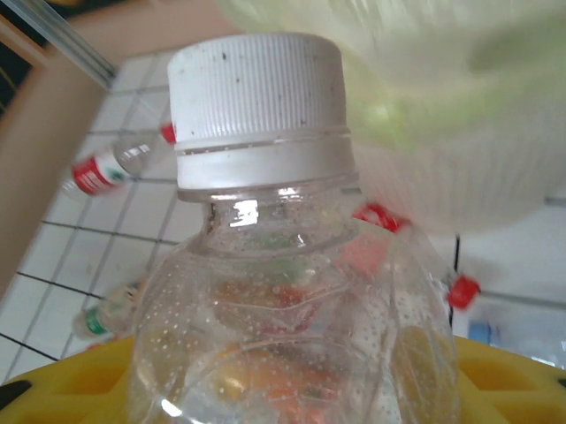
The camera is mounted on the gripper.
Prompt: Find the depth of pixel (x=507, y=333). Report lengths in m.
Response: The camera is 0.308 m from pixel (x=507, y=333).

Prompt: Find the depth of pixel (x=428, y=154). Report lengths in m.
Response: The camera is 0.207 m from pixel (x=428, y=154).

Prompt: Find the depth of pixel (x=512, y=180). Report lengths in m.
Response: The camera is 0.241 m from pixel (x=512, y=180).

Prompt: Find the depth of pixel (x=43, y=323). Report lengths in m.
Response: The camera is 0.547 m from pixel (x=43, y=323).

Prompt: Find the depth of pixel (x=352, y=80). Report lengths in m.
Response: The camera is 0.163 m from pixel (x=352, y=80).

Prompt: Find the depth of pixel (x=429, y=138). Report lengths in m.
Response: The camera is 0.174 m from pixel (x=429, y=138).

